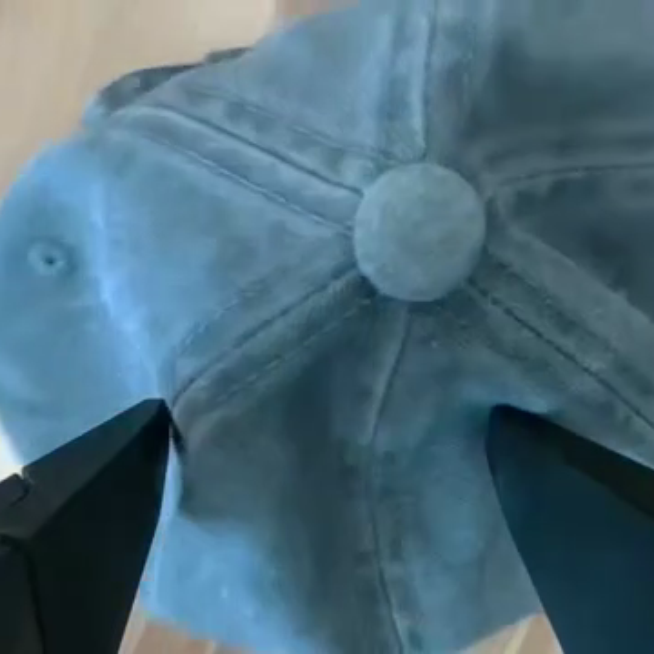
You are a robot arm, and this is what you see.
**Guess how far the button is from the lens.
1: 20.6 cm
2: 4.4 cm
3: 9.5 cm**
3

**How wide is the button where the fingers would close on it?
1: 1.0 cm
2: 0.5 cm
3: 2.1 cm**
3

